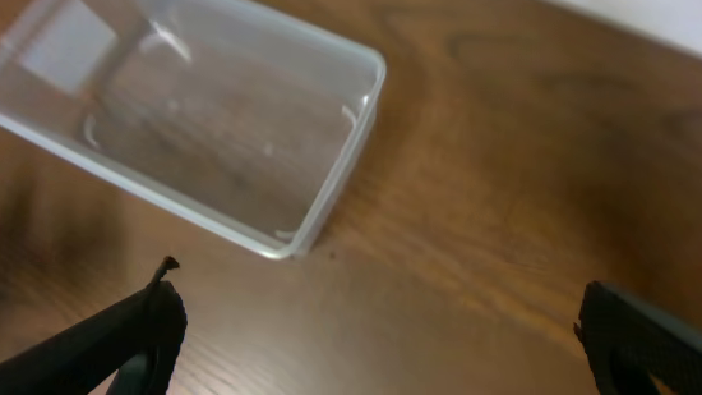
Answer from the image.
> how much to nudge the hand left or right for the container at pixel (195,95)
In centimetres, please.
It comes to 20.1 cm to the left.
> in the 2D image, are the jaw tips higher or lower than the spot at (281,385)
The jaw tips are higher in the 2D image.
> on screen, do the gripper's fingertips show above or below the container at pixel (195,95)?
In the picture, the gripper's fingertips are below the container at pixel (195,95).
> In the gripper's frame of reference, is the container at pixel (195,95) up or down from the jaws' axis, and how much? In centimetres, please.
It's 4.8 cm down.
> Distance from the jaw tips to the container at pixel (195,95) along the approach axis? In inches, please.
About 14.4 in along the axis.
